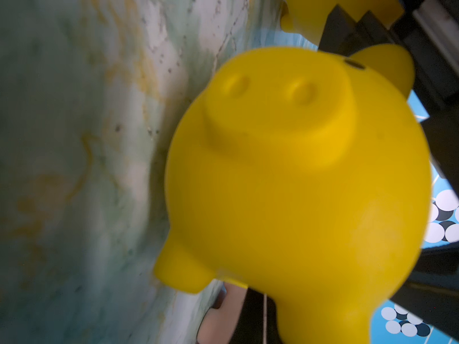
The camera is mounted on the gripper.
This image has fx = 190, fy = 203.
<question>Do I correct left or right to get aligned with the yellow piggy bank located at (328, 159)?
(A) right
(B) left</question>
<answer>A</answer>
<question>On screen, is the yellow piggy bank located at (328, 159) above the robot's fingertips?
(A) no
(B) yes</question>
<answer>B</answer>
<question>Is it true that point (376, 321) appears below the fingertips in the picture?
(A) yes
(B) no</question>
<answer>A</answer>
